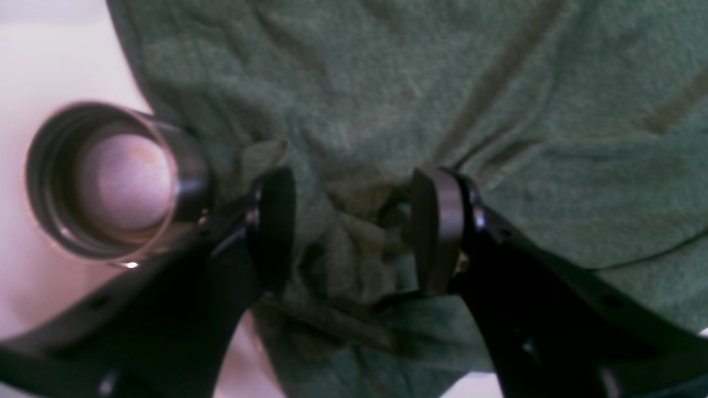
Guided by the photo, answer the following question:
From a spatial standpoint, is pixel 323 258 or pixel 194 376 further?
pixel 323 258

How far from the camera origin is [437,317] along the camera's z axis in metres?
0.128

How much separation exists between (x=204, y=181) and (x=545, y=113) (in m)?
0.149

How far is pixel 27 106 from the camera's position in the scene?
13.4 cm

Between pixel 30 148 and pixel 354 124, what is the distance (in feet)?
0.383

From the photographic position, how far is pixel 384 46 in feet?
0.438

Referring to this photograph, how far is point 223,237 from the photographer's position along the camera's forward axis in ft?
0.246

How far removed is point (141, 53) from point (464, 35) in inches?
5.64

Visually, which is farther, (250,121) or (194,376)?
(250,121)

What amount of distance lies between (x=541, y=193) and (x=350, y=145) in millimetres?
83

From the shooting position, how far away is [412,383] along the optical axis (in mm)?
133

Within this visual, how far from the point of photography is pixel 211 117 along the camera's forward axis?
0.436 ft

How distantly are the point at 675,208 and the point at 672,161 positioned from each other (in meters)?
0.020

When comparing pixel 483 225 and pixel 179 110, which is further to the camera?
pixel 179 110

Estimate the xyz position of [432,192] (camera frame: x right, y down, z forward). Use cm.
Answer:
(2.1, -0.3, 8.6)

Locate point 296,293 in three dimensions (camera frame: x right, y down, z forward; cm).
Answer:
(-2.6, 3.8, 12.5)

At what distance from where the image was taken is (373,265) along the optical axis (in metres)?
0.125

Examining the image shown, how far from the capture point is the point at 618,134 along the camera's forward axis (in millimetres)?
124

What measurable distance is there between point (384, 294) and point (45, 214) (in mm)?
129

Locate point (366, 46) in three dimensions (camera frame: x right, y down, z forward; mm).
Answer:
(3, -69, 133)

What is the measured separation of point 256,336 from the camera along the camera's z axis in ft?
0.463
